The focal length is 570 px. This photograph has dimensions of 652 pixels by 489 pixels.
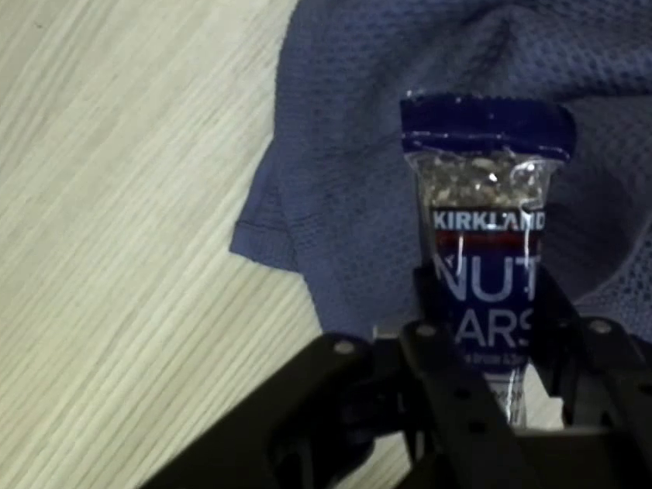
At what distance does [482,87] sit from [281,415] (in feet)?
0.534

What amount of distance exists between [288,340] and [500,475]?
0.204 meters

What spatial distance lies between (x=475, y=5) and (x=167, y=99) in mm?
140

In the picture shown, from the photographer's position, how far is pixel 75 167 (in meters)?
0.268

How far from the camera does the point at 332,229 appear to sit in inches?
9.90

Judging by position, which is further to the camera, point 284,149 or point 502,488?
point 284,149

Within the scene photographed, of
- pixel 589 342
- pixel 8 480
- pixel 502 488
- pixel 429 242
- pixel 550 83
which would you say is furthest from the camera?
pixel 8 480

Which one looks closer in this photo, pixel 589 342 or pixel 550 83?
pixel 589 342

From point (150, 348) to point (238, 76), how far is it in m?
0.134

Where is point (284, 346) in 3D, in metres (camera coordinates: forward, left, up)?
(0.275, 0.020, -0.049)

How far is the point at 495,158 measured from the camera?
0.137m

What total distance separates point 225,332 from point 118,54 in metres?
0.134

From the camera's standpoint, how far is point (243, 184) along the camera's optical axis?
266 mm

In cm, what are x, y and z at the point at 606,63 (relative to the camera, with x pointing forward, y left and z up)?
(19.4, -10.0, 6.5)

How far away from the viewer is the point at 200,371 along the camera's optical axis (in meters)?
0.277

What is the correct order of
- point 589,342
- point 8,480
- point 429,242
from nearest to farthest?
point 589,342
point 429,242
point 8,480

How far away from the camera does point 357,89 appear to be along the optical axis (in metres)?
0.221

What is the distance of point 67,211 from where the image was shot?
270 mm

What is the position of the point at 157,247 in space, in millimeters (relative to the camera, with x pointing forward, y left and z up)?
(271, 77, -1)

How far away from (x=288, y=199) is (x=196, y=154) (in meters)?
0.050

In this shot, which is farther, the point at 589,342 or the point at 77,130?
the point at 77,130

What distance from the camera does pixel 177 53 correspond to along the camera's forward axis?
0.259 metres

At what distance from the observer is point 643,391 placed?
0.304 feet
